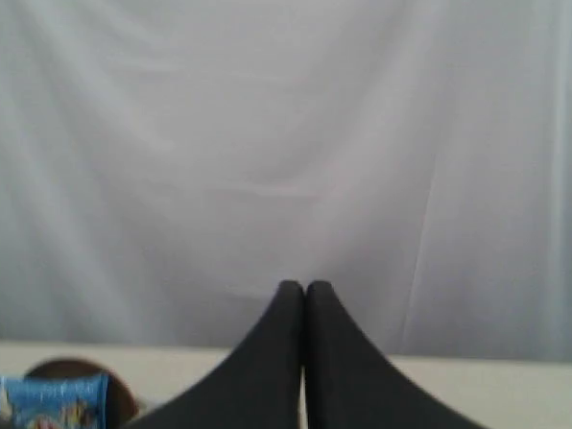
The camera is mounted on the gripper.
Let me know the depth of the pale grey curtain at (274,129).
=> Roughly 75.4 cm.
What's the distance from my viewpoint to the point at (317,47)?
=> Roughly 69.8 cm.
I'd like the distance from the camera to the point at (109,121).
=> Roughly 76.7 cm.
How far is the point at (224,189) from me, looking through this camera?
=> Roughly 80.0 cm.
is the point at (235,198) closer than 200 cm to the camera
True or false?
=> True.
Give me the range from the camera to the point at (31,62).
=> Roughly 74.0 cm.
